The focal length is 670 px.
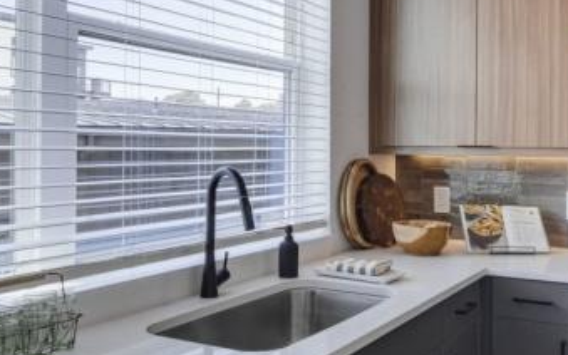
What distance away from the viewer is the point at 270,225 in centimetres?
250

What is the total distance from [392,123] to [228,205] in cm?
101

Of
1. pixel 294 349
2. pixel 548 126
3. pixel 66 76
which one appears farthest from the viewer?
pixel 548 126

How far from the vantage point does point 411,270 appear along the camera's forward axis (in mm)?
2387

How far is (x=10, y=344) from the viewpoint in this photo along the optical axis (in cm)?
142

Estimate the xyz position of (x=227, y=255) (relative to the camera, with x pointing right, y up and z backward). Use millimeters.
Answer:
(-171, -251, -2163)

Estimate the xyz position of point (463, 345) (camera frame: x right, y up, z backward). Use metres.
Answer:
(0.62, -0.58, -2.22)

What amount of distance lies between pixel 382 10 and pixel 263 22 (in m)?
0.82

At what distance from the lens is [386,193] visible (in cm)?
298

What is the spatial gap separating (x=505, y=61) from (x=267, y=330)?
148cm

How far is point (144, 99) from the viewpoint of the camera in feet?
6.54

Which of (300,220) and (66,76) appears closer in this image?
(66,76)

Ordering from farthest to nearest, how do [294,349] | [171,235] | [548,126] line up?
[548,126] > [171,235] > [294,349]

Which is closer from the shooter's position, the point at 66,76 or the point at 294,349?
the point at 294,349

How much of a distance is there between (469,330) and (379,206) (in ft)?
2.68

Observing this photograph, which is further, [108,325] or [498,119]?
[498,119]

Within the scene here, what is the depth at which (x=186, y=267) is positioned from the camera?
6.78 feet

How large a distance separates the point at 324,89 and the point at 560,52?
96 cm

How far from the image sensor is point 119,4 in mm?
1891

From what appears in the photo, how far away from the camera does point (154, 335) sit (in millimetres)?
1679

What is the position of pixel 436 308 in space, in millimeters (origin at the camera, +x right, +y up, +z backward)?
(481, -413, -2027)

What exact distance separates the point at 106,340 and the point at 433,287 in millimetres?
990

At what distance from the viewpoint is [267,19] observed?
8.09 ft
